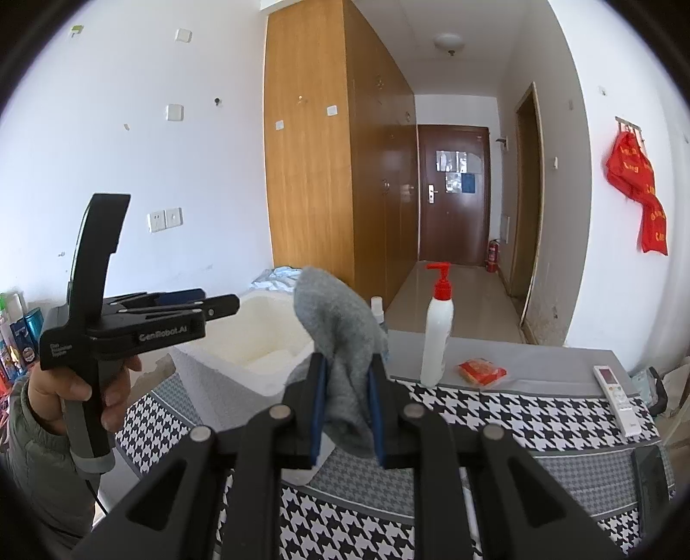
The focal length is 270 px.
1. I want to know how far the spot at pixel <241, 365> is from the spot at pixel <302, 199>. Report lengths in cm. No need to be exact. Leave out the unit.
134
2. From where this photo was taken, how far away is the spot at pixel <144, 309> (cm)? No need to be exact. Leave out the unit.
15
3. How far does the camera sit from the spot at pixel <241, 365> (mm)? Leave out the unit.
348
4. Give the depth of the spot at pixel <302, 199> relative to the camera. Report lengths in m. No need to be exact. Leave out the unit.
1.51
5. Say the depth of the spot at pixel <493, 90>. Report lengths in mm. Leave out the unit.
2303
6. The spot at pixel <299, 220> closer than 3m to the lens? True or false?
True
